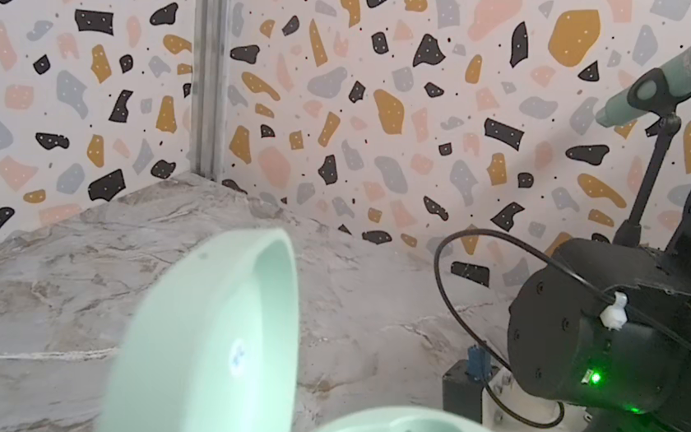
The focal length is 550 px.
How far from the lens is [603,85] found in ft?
2.080

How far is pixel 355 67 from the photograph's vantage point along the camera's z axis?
30.25 inches

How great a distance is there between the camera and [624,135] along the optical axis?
25.06 inches

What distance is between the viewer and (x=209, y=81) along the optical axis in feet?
2.766

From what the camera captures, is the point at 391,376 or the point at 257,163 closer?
the point at 391,376

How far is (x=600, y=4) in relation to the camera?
2.018 ft

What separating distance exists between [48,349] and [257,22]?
49.9 centimetres

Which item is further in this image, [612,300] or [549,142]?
[549,142]

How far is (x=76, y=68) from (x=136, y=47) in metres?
0.087

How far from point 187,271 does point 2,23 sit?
61.8cm

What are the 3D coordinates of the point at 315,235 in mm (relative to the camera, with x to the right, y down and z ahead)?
(-35, 27, 738)

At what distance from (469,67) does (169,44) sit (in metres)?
0.405

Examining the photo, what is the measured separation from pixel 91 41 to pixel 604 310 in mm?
645

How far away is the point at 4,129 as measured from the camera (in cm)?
61.7

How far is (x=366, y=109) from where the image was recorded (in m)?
0.779

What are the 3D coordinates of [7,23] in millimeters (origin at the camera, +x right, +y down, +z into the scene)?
(-327, -176, 585)

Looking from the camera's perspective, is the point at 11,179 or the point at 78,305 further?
the point at 11,179

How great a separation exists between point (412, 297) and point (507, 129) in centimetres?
24.1

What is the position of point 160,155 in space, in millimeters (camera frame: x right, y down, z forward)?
(-260, -80, 828)

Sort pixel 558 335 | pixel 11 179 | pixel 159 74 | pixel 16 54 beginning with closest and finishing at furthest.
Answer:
pixel 558 335 → pixel 16 54 → pixel 11 179 → pixel 159 74

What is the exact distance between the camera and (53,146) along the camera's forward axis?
67.1 centimetres

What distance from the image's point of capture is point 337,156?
0.821 metres

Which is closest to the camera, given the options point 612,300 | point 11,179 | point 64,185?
point 612,300
